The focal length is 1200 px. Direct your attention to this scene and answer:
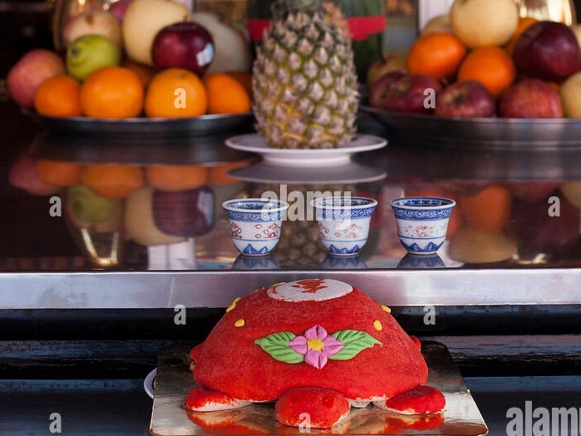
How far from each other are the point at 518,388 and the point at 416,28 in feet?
6.30

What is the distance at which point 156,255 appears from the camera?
4.24ft

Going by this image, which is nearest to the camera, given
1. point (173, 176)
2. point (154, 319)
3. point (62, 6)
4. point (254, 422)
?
point (254, 422)

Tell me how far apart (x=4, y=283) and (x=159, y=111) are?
1075mm

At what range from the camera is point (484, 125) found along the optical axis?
6.75 ft

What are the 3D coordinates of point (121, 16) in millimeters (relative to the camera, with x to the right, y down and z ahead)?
(-361, -432, 2584)

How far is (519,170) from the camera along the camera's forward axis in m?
1.88

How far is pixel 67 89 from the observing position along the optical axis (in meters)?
2.30

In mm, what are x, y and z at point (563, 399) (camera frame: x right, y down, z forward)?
(307, 204, 1335)

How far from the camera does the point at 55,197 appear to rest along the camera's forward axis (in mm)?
1660

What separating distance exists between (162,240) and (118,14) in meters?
1.33

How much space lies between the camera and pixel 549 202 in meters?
1.60

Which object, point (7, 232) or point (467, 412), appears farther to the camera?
point (7, 232)

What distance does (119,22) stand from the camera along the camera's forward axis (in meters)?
2.51

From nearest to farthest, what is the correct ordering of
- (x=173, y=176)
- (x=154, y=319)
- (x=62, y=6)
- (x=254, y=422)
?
(x=254, y=422) < (x=154, y=319) < (x=173, y=176) < (x=62, y=6)

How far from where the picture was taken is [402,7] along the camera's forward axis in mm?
3163

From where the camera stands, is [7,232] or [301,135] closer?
[7,232]

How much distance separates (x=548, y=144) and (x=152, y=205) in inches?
31.9

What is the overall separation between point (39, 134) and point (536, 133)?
99 centimetres

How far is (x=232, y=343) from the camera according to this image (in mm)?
1156

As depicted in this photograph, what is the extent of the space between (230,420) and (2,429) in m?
0.29

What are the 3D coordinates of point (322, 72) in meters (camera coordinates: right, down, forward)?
(0.05, -0.22, 1.86)
